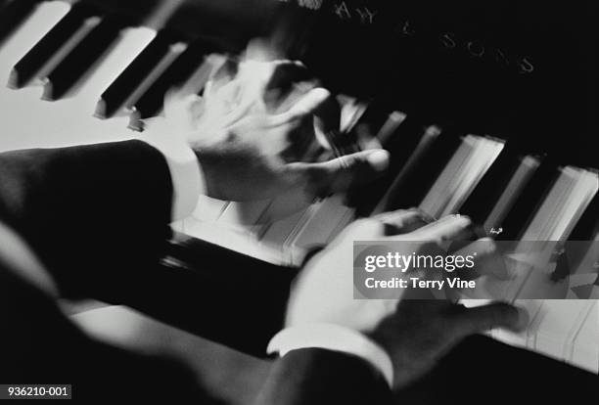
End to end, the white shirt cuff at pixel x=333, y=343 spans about 7.5 cm.
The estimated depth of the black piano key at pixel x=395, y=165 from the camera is 72.5 cm.
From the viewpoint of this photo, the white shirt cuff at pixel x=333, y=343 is 63.1 cm away.
